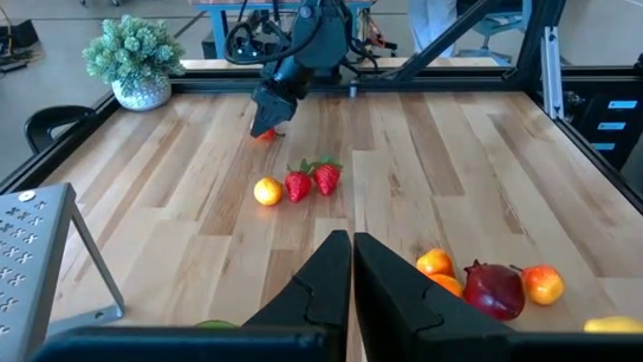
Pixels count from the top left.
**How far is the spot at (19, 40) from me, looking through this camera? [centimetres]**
~358.3 cm

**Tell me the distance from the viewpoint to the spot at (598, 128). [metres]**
~0.710 m

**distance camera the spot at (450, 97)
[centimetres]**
~68.6 cm

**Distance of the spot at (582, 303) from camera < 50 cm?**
yes

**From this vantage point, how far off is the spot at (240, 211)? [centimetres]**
~44.3 cm

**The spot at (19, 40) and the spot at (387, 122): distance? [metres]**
~4.393 m

